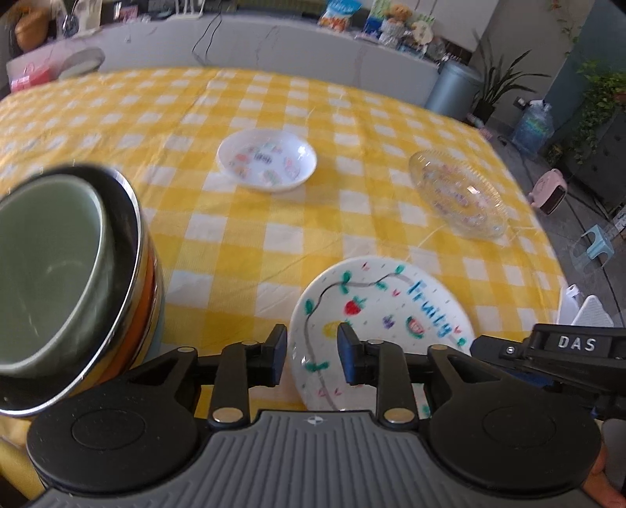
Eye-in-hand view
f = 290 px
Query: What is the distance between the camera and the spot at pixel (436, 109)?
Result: 135.6 cm
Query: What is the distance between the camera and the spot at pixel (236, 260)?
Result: 20.9 cm
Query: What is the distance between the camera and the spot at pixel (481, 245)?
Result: 28.6 cm
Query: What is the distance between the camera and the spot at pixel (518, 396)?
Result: 5.7 cm
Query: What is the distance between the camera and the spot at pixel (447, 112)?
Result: 132.1 cm
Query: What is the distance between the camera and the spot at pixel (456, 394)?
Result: 6.4 cm
